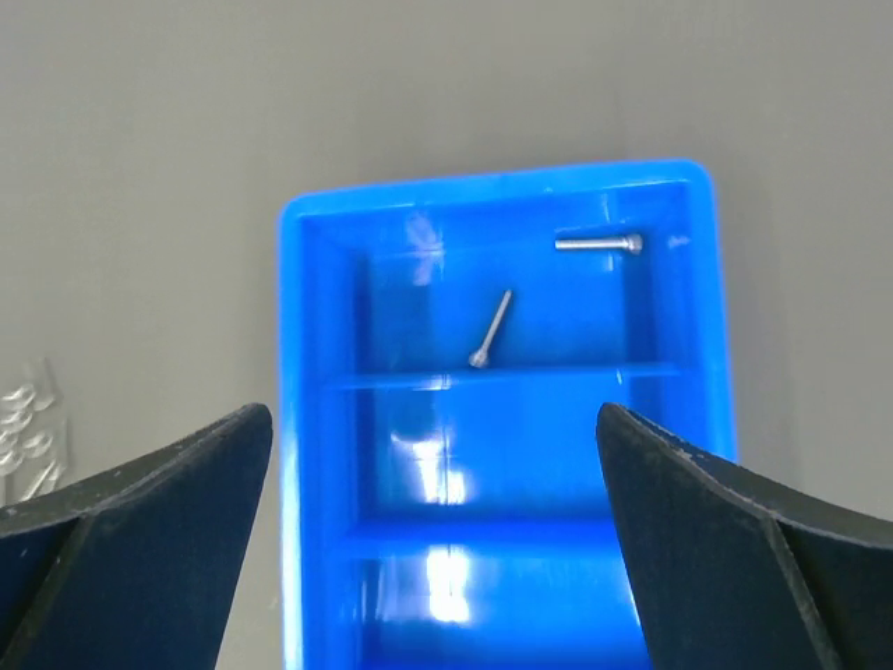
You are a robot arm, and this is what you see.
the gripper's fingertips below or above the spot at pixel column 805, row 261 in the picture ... below
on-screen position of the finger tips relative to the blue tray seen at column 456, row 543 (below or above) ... above
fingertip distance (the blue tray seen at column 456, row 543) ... 15.1 centimetres
